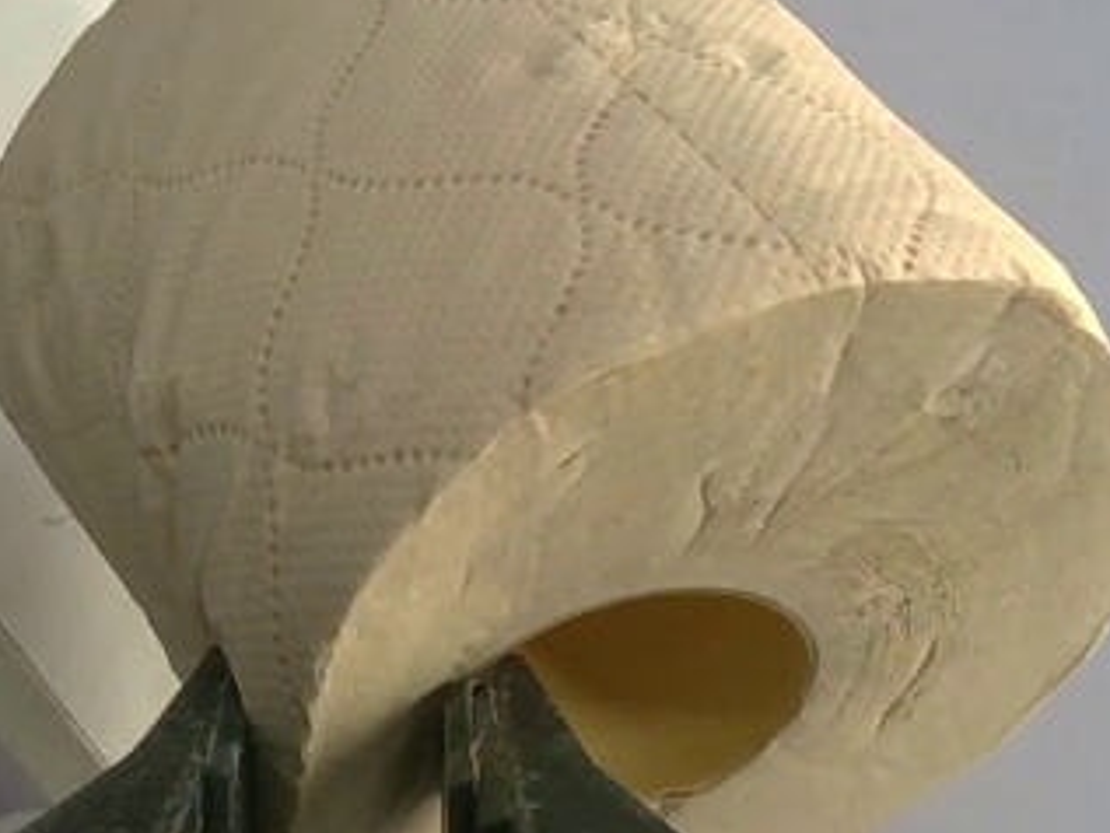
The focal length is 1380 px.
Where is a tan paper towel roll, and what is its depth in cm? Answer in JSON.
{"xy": [453, 288], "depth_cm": 11.8}
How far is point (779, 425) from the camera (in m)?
0.120
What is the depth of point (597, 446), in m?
0.115
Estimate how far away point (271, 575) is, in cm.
12.1
